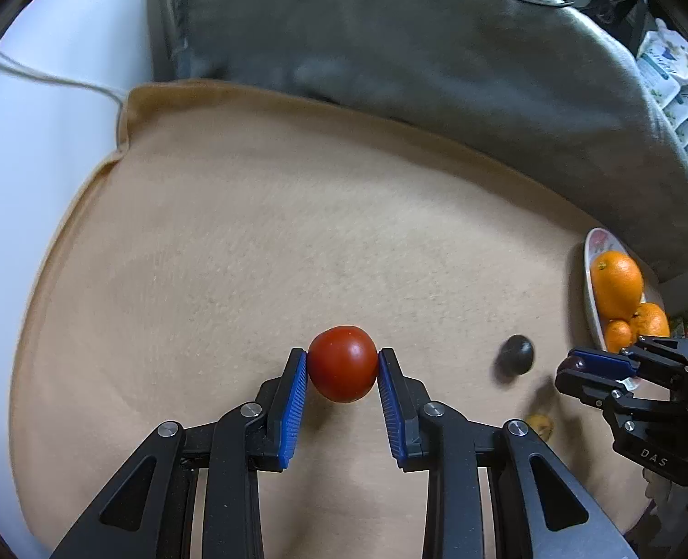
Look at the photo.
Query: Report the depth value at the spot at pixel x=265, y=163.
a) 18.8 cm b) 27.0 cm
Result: a
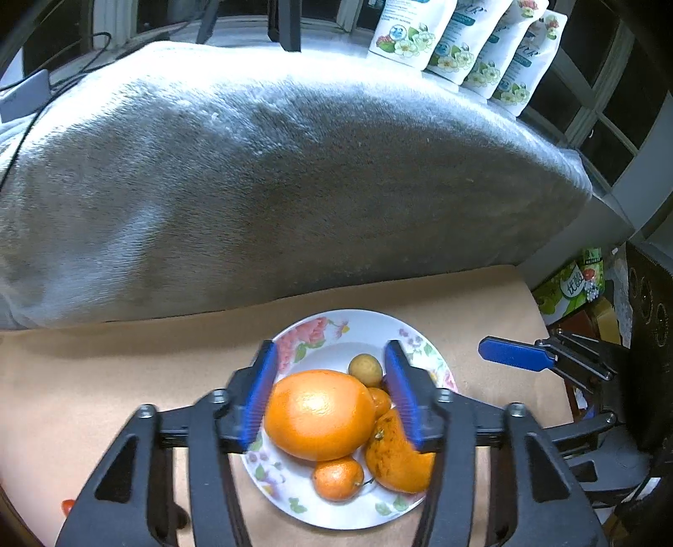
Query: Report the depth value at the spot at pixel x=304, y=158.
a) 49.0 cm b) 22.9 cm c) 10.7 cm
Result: c
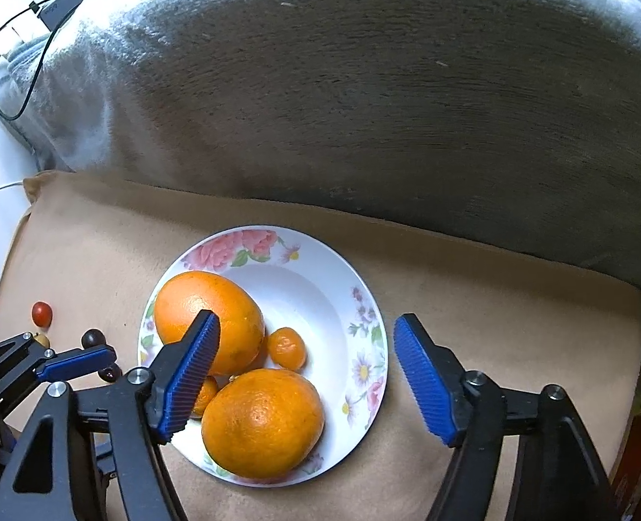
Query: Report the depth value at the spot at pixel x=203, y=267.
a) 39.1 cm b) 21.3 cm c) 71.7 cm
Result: b
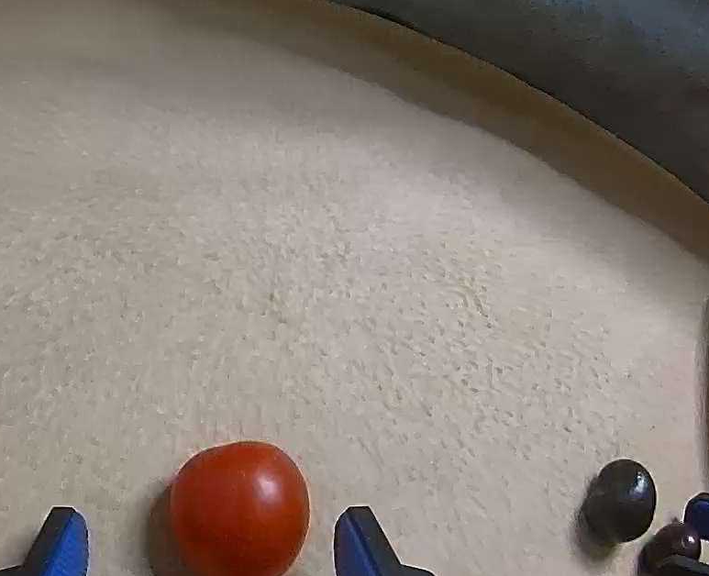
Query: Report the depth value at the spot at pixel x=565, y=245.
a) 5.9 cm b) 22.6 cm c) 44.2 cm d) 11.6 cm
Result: b
